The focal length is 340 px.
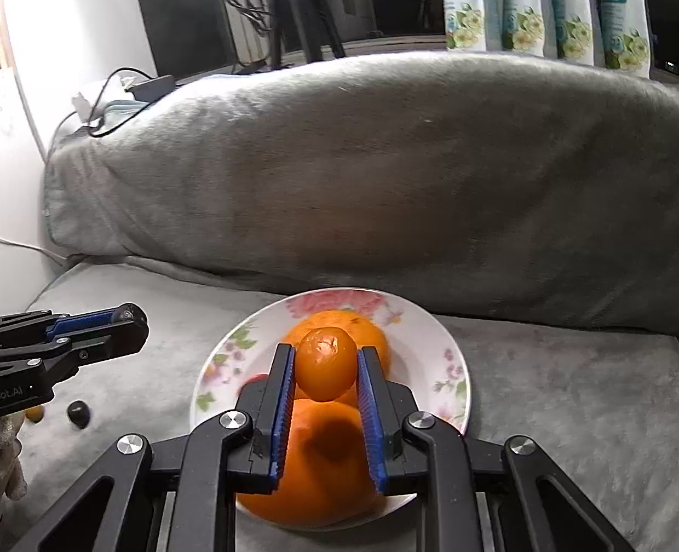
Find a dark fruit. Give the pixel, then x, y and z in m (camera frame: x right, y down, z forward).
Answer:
[79, 413], at (-0.228, 0.125, 0.213)

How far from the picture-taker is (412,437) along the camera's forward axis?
0.249 ft

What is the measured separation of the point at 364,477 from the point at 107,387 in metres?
0.267

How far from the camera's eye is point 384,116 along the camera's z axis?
7.38 inches

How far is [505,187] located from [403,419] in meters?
0.166

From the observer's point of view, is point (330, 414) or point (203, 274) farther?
point (203, 274)

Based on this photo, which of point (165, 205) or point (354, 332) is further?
point (165, 205)

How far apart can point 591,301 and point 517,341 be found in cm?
6.8

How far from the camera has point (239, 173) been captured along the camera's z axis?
23.8 centimetres

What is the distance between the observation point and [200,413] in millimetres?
197

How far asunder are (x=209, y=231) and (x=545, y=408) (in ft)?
1.013

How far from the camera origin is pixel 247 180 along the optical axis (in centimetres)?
24.0

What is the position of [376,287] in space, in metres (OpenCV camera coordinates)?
(0.031, 0.009, 0.278)

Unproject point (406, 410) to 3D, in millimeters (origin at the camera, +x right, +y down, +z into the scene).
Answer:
(19, 37, 87)

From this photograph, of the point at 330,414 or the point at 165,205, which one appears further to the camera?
the point at 165,205

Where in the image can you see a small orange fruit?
[35,413]

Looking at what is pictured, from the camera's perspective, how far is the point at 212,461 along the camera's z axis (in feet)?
0.202

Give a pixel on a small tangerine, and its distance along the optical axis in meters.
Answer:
(324,363), 0.111 meters

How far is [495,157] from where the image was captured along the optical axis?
0.587 ft

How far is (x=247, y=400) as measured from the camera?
0.296 ft
